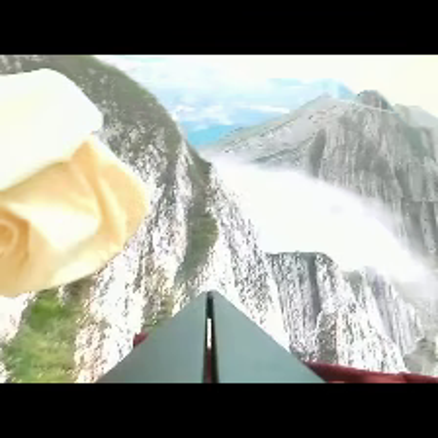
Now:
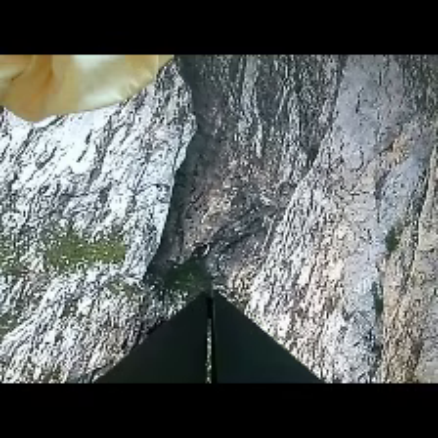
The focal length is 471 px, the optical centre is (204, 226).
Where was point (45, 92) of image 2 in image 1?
[23, 272]
